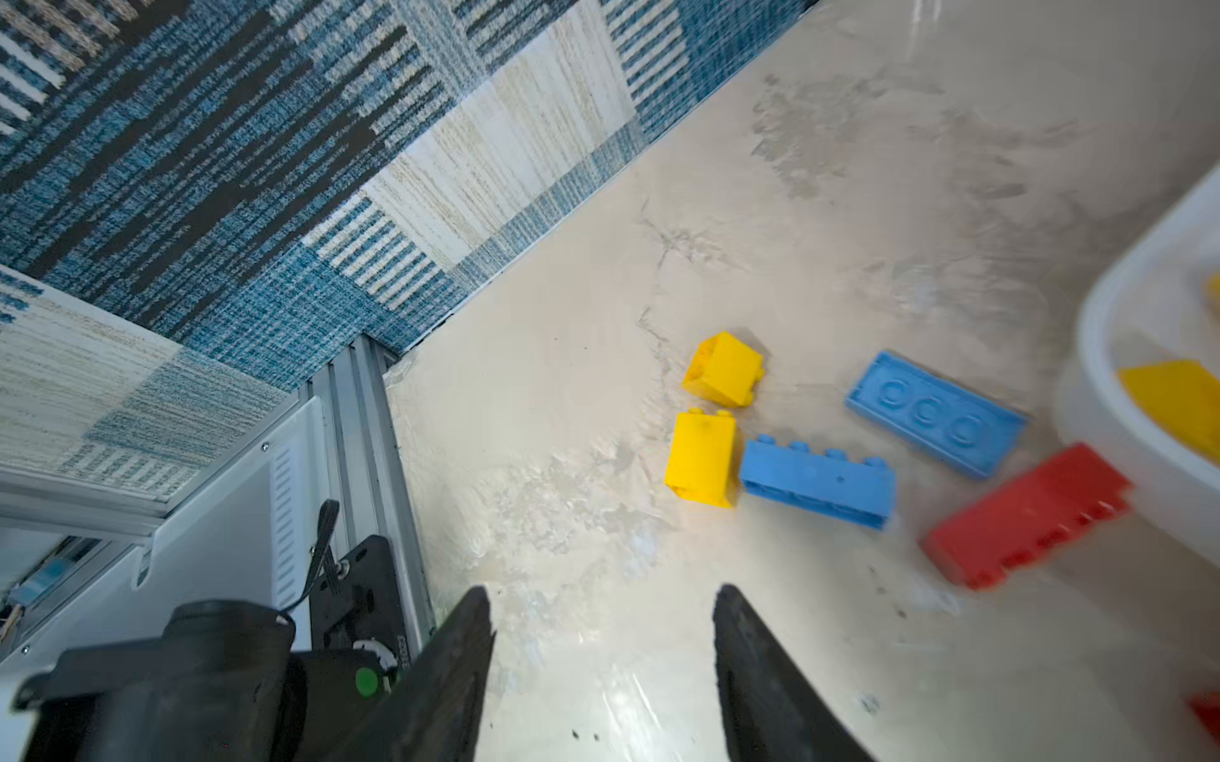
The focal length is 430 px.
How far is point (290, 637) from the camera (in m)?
0.21
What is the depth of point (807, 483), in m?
0.20
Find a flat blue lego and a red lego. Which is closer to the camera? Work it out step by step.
Flat blue lego: pixel (938, 411), depth: about 20.7 cm
Red lego: pixel (1023, 515), depth: about 16.4 cm
Compare the depths: 16.4 < 20.7
Closer: red lego
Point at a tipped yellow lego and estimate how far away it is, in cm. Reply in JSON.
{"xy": [723, 369], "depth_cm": 24.7}
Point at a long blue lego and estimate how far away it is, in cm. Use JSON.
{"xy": [818, 481], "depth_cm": 19.6}
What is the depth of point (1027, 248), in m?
0.23
